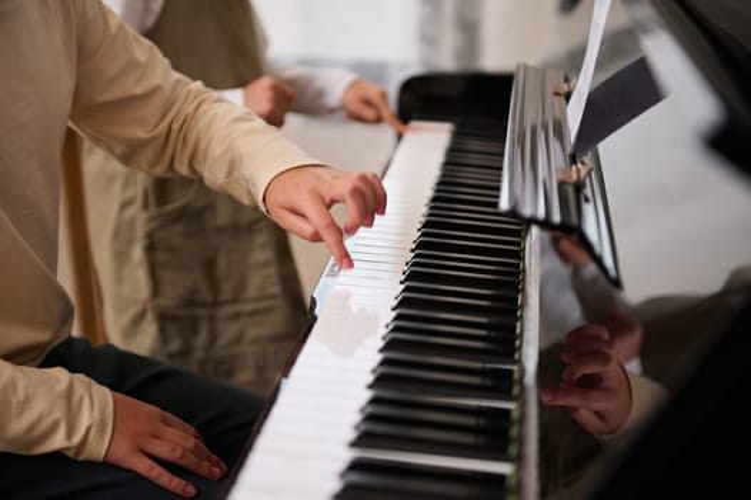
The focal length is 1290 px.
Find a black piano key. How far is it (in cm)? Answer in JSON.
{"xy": [430, 439], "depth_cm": 76.3}
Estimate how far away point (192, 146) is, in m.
1.092
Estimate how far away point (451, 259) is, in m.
0.962
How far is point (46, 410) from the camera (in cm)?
85.9
